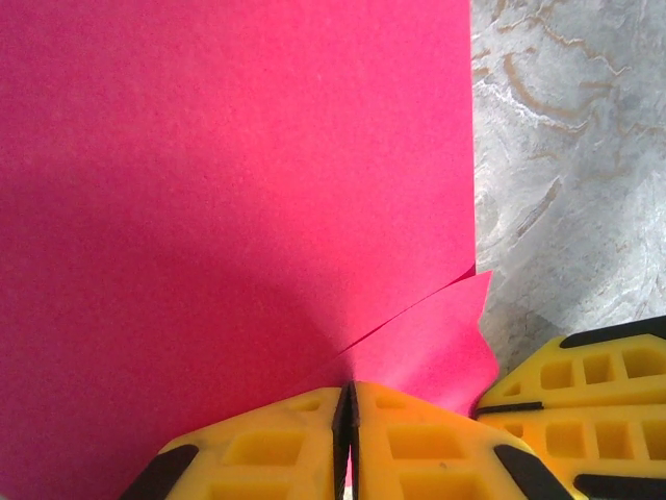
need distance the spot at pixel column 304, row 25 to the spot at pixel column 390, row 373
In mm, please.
77mm

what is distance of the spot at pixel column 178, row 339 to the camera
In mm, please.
62mm

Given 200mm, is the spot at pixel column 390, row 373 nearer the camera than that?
Yep

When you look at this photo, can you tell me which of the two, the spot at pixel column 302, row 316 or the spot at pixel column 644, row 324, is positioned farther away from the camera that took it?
The spot at pixel column 644, row 324

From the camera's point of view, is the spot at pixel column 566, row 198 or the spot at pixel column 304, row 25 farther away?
The spot at pixel column 566, row 198

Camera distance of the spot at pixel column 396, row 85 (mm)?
73mm

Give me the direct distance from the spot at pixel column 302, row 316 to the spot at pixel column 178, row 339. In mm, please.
23mm

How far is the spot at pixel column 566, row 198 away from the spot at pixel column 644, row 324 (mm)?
46mm

